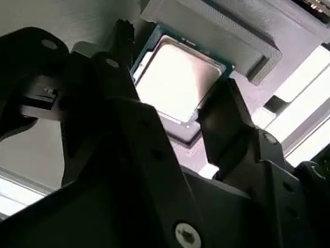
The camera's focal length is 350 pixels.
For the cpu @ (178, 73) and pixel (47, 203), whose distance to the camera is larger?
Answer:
the cpu @ (178, 73)
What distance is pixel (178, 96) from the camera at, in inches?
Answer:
5.9 in
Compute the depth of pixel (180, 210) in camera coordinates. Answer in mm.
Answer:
71 mm
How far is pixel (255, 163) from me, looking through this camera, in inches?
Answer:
4.2 in
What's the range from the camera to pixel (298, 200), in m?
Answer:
0.093 m
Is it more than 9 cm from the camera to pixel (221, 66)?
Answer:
yes
